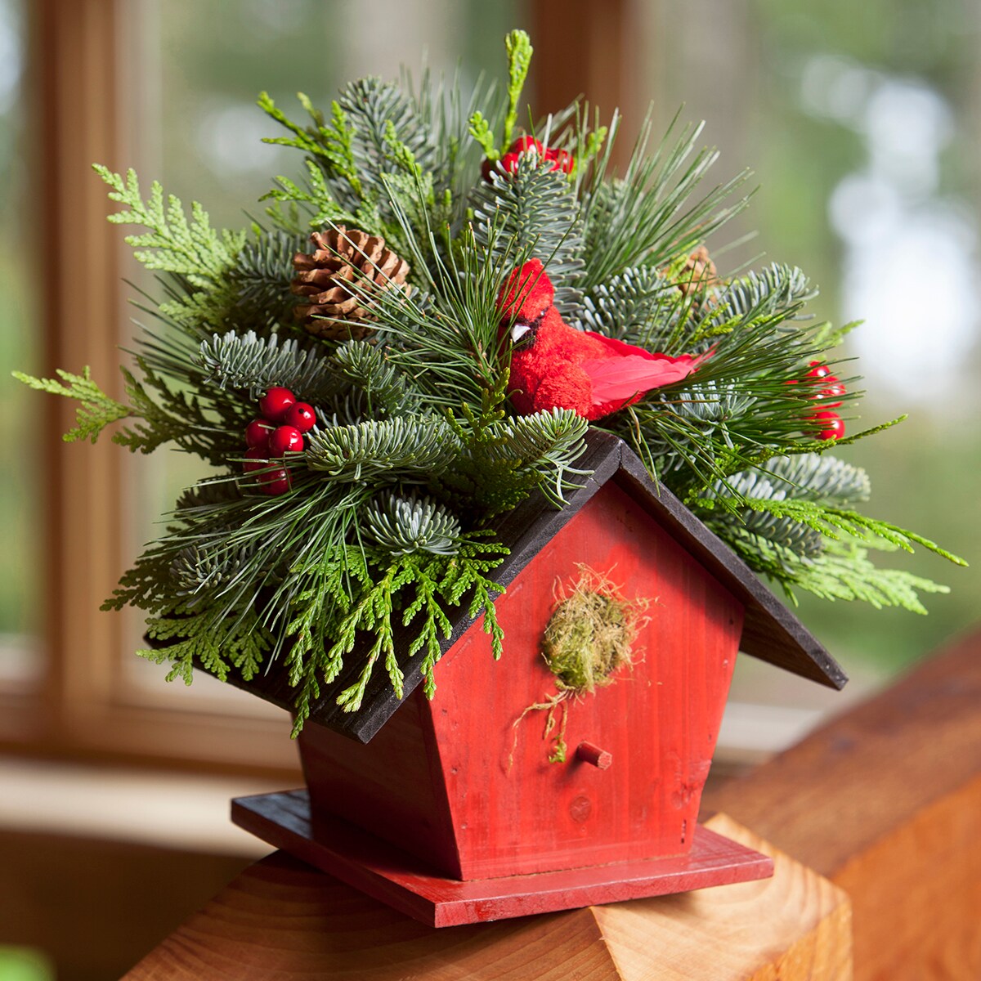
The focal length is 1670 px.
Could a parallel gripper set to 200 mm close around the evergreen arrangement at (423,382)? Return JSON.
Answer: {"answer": false}
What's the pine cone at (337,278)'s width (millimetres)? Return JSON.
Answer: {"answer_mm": 44}
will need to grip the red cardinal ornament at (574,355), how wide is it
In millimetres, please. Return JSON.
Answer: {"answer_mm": 38}
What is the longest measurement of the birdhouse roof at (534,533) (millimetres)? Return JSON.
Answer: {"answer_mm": 200}
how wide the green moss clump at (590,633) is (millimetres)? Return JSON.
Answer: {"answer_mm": 35}
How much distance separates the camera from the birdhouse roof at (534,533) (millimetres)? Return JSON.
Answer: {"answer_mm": 609}
